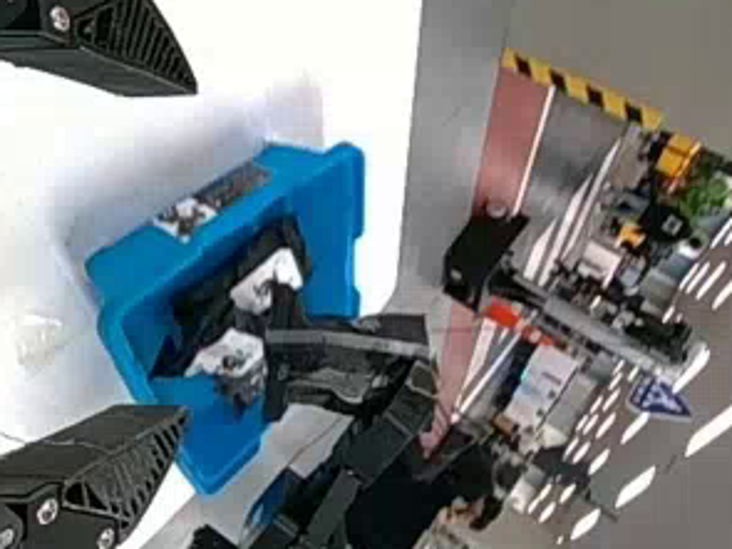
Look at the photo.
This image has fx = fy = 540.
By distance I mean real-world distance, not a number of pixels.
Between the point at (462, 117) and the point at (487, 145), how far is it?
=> I get 51.9 centimeters.
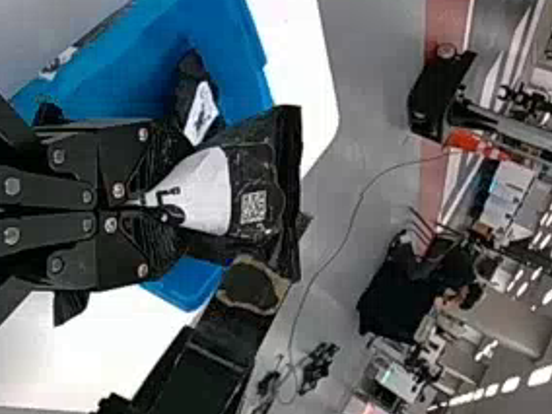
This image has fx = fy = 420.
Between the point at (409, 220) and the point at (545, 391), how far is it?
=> I get 273.8 centimeters.
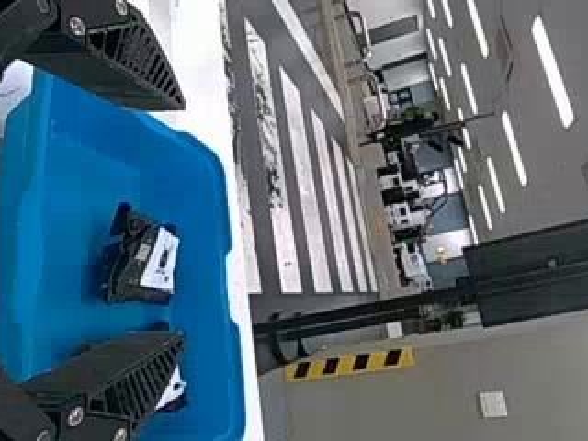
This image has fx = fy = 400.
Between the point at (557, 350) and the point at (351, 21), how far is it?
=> I get 725.5 centimeters.
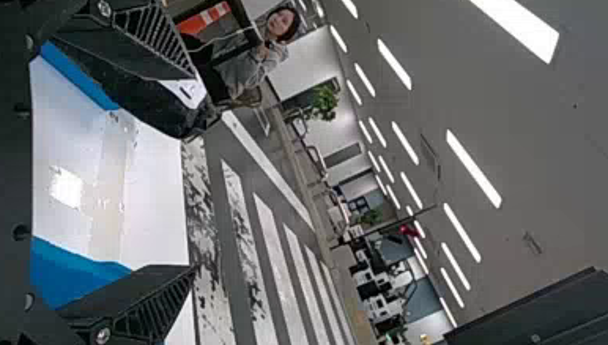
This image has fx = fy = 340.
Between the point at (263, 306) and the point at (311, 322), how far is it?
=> I get 124.5 centimeters.
